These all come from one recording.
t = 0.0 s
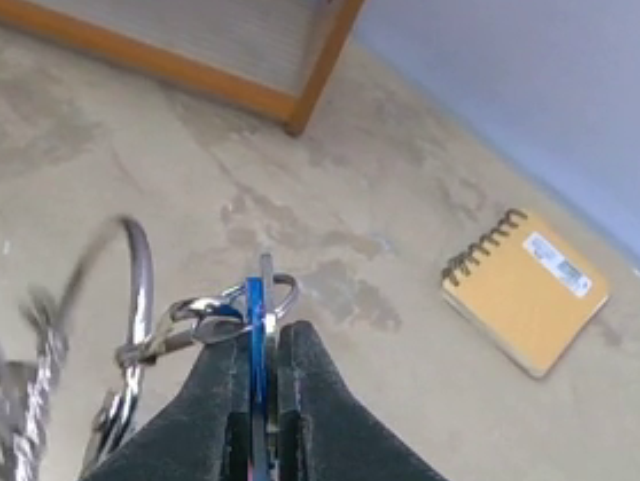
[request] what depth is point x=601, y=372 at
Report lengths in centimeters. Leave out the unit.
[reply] 57
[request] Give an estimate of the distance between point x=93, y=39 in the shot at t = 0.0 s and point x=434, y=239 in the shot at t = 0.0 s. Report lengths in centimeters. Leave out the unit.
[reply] 25
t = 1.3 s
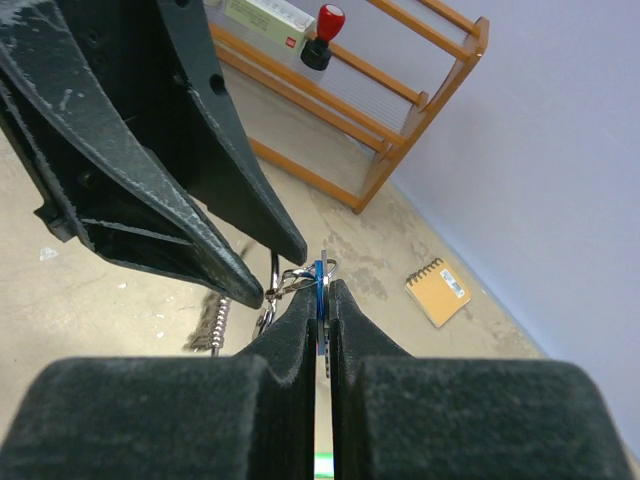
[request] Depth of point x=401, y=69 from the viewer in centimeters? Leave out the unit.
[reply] 65
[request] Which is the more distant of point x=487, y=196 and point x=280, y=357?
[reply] point x=487, y=196
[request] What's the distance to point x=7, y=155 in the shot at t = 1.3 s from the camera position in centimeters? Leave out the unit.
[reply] 47
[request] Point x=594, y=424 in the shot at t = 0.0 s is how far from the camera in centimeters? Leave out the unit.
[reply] 54
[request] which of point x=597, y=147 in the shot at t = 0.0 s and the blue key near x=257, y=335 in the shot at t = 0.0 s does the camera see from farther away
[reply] point x=597, y=147 in the shot at t = 0.0 s
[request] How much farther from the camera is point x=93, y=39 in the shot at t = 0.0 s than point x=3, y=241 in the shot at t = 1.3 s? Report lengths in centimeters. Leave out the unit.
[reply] 15
